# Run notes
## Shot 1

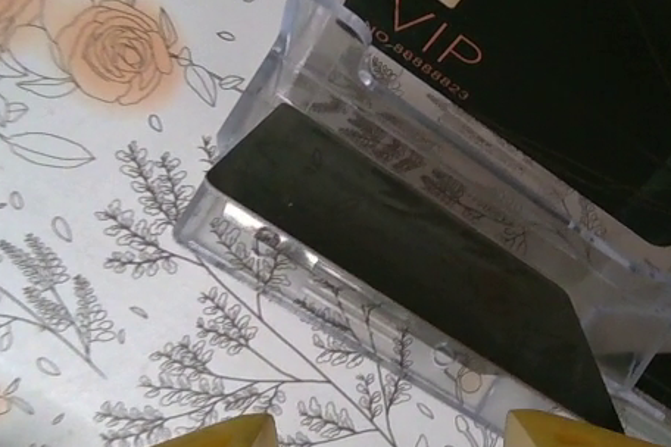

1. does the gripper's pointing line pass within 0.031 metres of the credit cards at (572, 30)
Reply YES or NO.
NO
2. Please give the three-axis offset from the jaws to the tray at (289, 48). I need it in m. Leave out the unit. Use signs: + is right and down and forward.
[-0.027, -0.048, 0.093]
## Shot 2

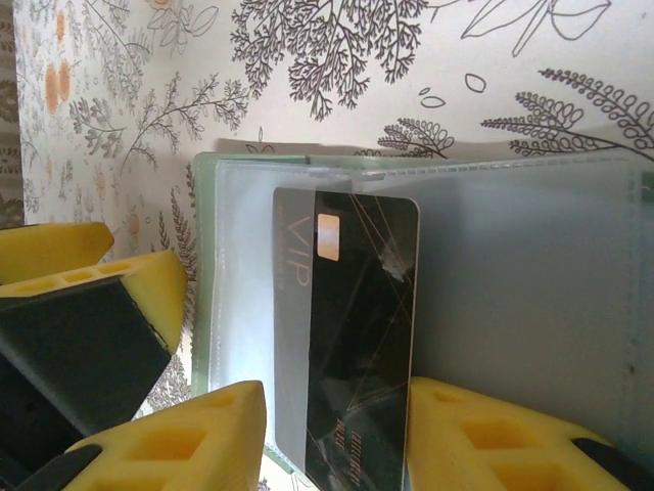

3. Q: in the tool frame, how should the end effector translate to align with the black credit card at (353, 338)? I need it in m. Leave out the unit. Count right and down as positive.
[0.005, -0.009]
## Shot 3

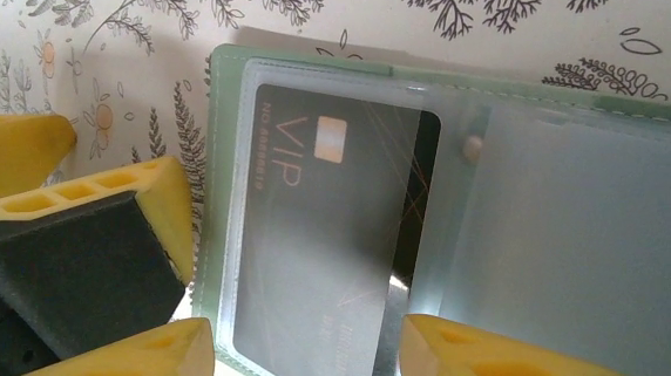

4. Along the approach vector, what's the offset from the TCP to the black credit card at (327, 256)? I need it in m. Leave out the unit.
0.031
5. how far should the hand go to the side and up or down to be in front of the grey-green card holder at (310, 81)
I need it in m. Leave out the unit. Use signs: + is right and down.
[0.001, -0.040]
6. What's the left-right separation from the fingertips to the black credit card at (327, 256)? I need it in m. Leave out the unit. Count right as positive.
0.006
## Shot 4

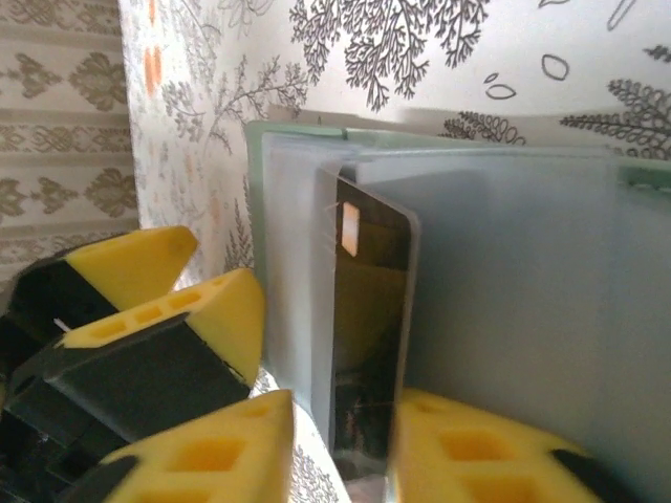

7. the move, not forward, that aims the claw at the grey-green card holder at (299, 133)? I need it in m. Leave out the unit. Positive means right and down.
[-0.013, -0.050]
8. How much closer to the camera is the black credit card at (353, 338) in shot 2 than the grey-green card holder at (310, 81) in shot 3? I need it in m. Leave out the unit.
0.020
